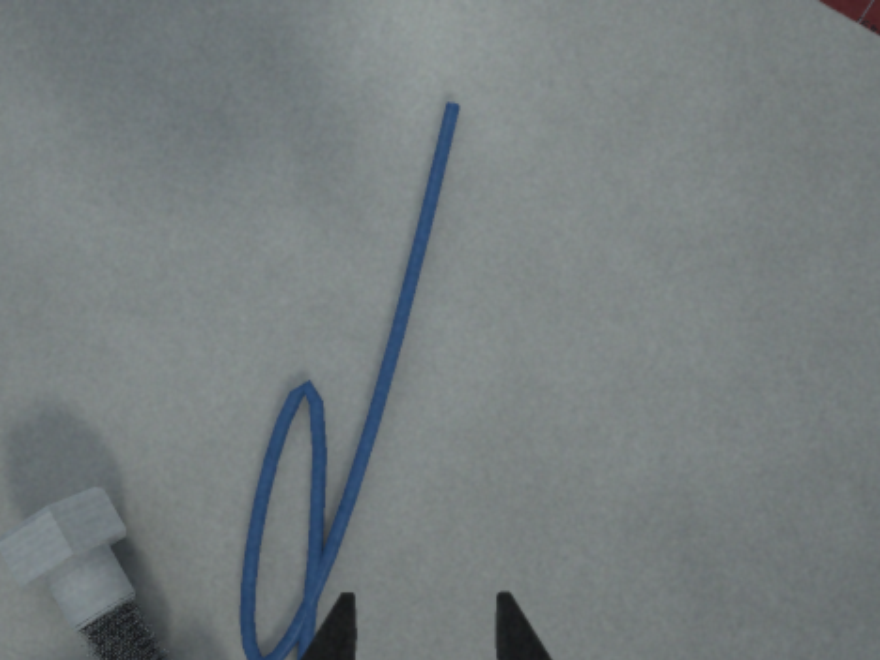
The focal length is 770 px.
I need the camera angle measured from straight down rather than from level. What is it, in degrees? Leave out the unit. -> 7
